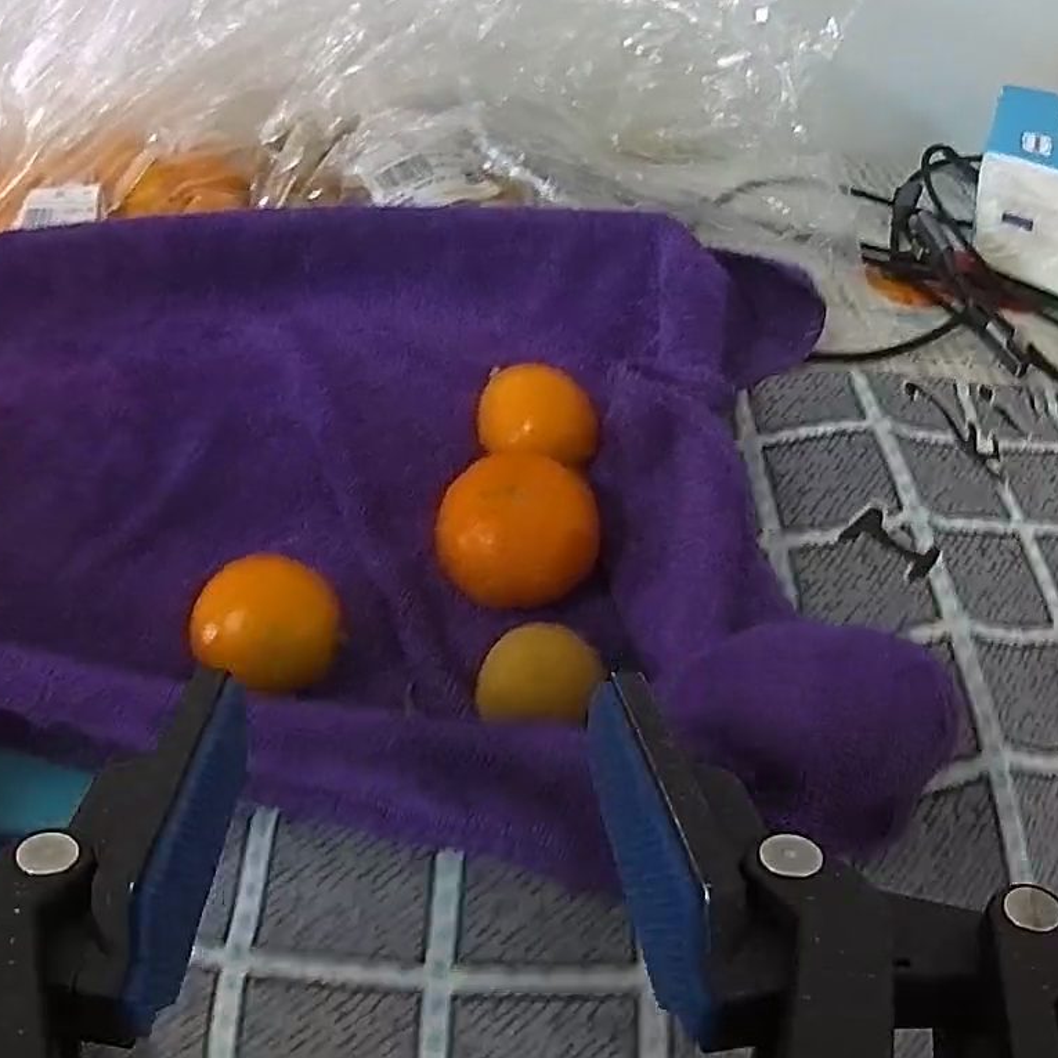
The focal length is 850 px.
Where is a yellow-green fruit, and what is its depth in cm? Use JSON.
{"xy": [542, 671], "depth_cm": 17.4}
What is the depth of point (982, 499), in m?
0.22
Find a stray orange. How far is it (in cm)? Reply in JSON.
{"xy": [266, 616], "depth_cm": 18.6}
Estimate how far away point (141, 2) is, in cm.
35.4
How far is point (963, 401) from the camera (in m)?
0.25
